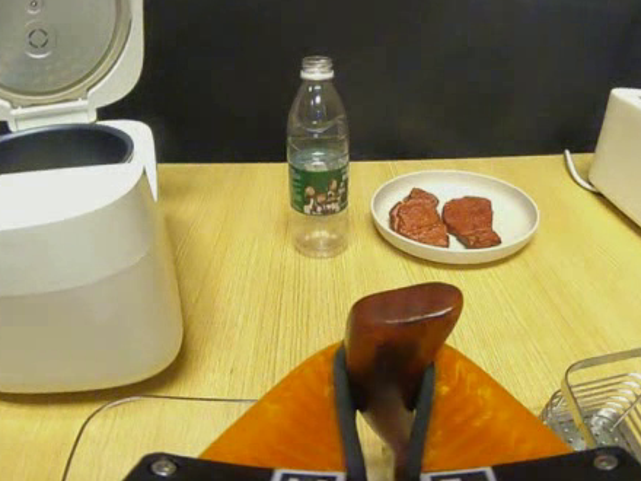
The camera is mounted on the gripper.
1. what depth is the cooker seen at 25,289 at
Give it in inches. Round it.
9 inches
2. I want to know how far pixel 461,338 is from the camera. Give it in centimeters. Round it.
38 centimeters
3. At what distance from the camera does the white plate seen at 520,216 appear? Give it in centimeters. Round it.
53 centimeters
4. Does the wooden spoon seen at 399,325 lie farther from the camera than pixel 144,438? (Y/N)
N
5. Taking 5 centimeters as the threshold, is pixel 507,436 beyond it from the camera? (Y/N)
Y
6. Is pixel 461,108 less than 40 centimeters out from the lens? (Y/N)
N
